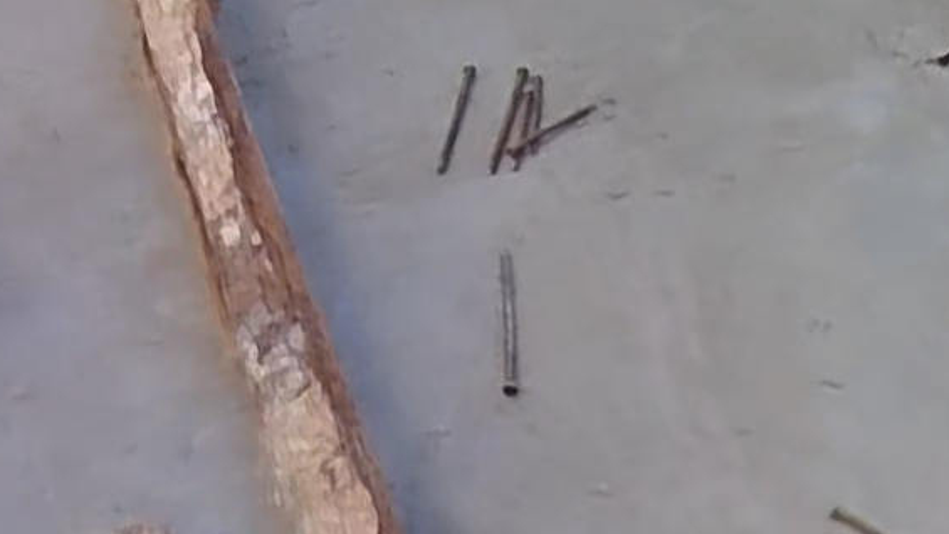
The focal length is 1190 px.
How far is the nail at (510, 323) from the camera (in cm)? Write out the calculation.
Opposite edges: (507, 251), (511, 397)
Real span: about 8.1 cm
Span in pixels = sqrt((511 - 507)^2 + (397 - 251)^2) = 146 px
Distance = focal length * real span / span in pixels = 1190 * 8.1 / 146 = 66.0 cm
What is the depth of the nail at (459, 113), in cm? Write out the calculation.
Opposite edges: (471, 64), (442, 175)
Real span: about 7.4 cm
Span in pixels = sqrt((471 - 442)^2 + (175 - 64)^2) = 115 px
Distance = focal length * real span / span in pixels = 1190 * 7.4 / 115 = 76.6 cm
